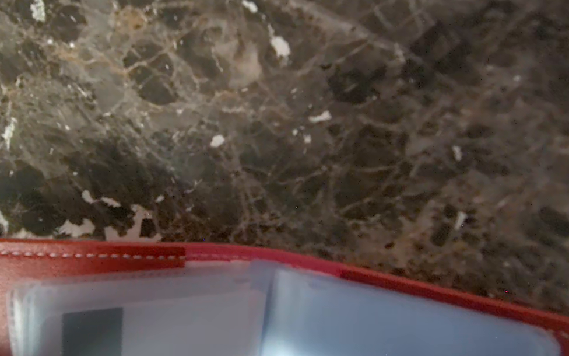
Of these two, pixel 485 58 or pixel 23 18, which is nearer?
pixel 485 58

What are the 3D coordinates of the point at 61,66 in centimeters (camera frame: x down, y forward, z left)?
(-3.3, 11.6, 7.2)

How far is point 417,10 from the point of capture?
0.313 ft

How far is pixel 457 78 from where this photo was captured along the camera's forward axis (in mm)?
96

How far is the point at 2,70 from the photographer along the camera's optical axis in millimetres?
120

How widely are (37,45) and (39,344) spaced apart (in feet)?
0.289

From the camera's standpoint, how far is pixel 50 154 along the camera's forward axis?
4.77 inches

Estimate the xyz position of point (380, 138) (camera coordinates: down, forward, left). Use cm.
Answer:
(-0.9, 10.1, -2.2)

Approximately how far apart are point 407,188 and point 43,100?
114mm

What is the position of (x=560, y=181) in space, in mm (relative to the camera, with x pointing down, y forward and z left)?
(1, 96, -58)

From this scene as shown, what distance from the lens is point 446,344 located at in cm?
9.7

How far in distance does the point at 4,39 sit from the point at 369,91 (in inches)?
4.63

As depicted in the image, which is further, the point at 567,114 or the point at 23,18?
the point at 23,18

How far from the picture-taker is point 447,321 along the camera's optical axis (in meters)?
0.097

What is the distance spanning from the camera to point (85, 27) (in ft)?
0.367

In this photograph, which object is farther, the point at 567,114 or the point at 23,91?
the point at 23,91

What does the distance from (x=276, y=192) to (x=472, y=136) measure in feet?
0.157

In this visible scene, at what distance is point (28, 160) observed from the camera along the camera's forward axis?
124 millimetres

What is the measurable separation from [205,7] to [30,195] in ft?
0.283

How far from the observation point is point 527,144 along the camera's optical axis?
3.77 inches

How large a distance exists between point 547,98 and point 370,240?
47mm
